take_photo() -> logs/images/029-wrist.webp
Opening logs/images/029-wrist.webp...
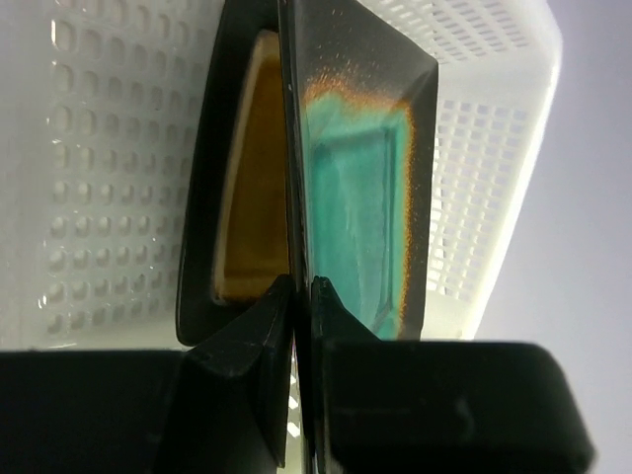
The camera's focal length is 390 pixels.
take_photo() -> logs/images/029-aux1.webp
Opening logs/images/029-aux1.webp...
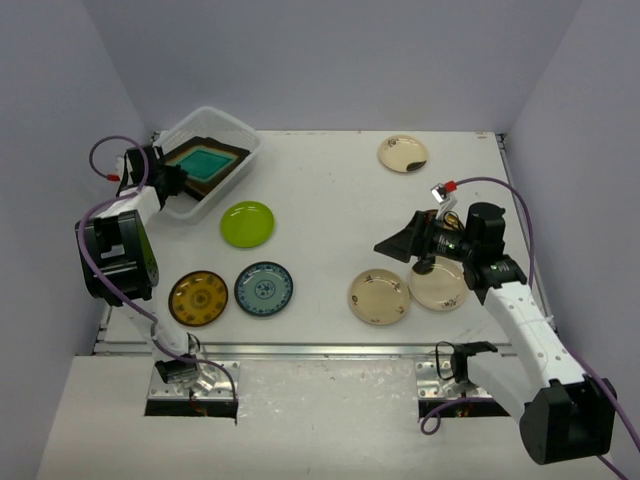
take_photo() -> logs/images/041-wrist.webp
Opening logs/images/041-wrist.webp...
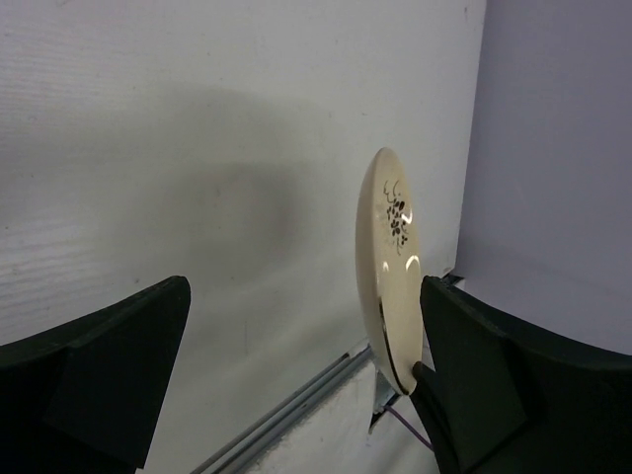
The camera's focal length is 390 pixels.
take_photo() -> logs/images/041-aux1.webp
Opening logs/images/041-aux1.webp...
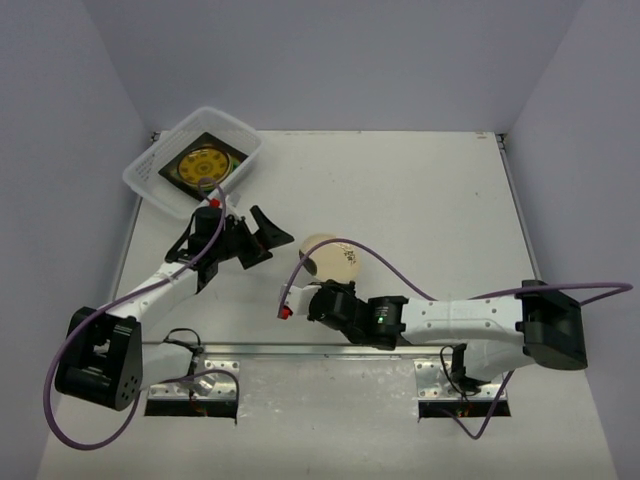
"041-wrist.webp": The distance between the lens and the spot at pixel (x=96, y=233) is 19.9 centimetres.
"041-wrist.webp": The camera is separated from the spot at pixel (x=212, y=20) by 23.1 centimetres.
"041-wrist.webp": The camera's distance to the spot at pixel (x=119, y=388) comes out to 9.8 centimetres.
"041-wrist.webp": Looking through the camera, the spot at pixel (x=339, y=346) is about 43.7 centimetres away.
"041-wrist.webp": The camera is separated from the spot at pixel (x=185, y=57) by 22.0 centimetres.
